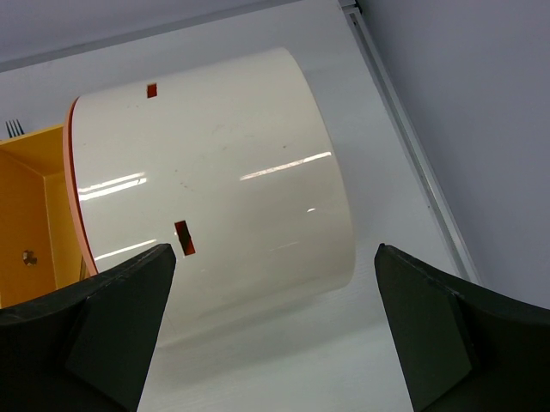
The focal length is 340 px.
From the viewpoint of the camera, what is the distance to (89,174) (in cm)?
20.9

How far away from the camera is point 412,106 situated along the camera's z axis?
51.5cm

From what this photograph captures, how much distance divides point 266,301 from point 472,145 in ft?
1.110

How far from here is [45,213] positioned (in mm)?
359

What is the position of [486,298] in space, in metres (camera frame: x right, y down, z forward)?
(0.053, 0.023, 0.083)

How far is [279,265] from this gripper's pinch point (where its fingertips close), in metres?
0.080

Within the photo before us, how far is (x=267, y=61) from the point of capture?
0.248m

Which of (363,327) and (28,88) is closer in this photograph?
(363,327)

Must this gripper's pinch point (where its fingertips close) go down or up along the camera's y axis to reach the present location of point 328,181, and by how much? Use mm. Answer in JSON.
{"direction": "up", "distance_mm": 35}

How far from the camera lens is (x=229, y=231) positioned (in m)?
0.211

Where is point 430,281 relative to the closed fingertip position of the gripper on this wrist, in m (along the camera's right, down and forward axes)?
(0.045, 0.001, -0.053)

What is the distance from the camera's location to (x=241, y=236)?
0.697ft

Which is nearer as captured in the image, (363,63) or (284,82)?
(284,82)

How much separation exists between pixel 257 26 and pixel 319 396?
1.801 ft

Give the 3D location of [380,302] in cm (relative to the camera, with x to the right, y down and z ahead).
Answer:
(13.5, 12.2, 41.9)

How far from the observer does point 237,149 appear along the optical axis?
8.41 inches

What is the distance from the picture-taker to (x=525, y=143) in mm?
349

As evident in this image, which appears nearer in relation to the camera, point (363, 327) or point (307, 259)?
point (307, 259)

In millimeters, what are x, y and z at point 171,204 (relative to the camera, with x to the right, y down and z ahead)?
(-61, 0, 207)

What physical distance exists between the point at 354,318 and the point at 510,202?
0.743 ft

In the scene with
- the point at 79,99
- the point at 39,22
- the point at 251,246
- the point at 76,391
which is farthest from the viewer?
the point at 39,22

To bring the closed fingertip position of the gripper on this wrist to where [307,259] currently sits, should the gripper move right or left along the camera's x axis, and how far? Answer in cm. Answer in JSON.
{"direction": "right", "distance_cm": 2.4}

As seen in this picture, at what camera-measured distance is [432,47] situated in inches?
17.43

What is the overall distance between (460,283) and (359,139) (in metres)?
0.416

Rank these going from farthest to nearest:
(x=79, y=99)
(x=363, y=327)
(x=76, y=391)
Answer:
(x=363, y=327) > (x=79, y=99) > (x=76, y=391)

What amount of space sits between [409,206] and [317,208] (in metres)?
0.286

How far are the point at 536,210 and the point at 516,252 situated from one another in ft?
0.211
